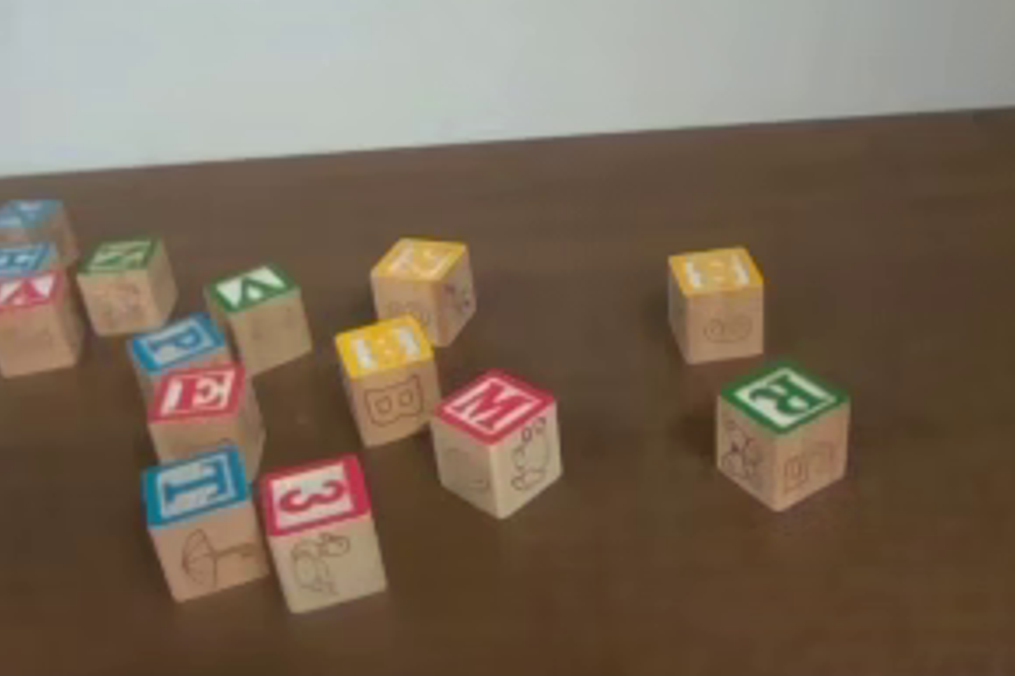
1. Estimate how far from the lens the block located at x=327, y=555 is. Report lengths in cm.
Its depth is about 33.0 cm.
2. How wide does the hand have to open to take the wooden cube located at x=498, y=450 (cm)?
I'd estimate 4.6 cm.
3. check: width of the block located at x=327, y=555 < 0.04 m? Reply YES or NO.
YES
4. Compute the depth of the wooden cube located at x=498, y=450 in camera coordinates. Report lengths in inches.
Looks like 13.9 in.
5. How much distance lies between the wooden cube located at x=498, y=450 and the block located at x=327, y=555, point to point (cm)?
Straight line: 6.1 cm.
